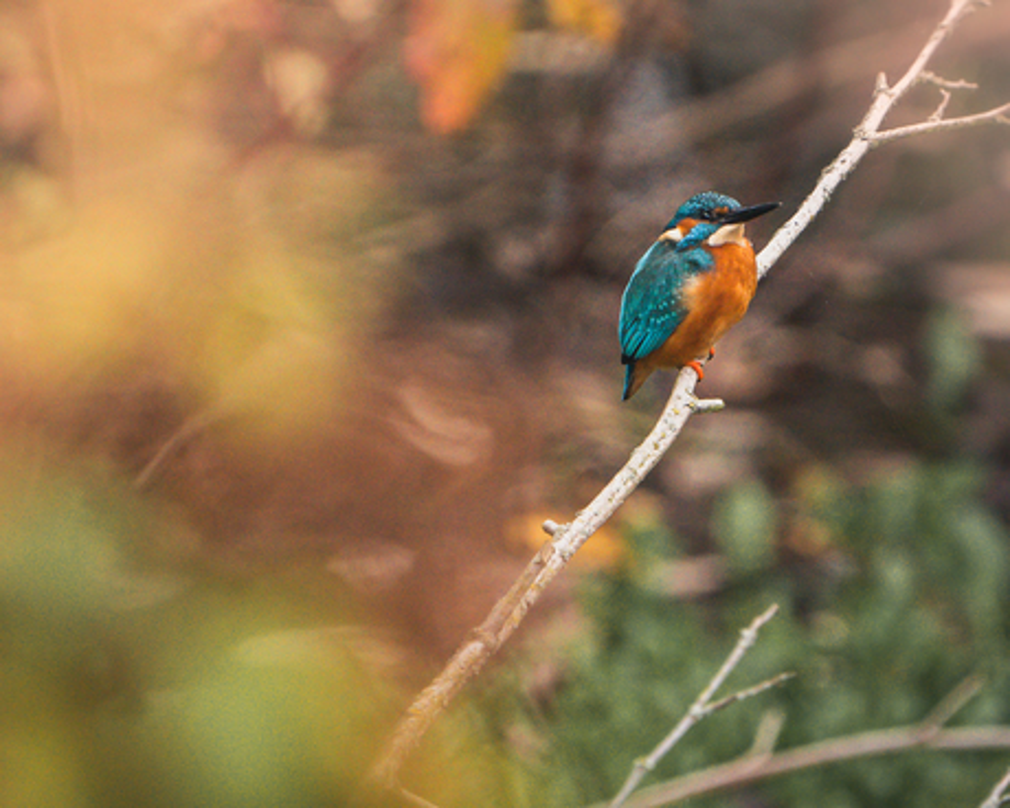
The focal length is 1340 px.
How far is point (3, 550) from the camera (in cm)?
95.6
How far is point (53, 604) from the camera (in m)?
0.909
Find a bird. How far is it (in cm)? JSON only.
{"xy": [688, 288], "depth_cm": 76.8}
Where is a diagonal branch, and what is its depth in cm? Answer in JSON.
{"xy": [539, 580], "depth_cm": 71.5}
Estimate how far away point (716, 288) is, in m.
0.748
